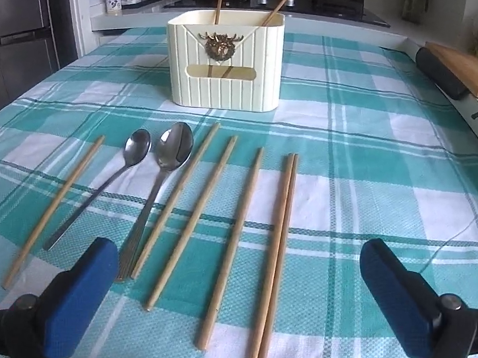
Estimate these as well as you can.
Width-wise, the cream utensil holder at 228,64 comes in at 6.1 inches.
The camera is separated from the cream utensil holder at 228,64 by 14.9 inches.
The depth at the fridge at 18,8 is 32.1 inches.
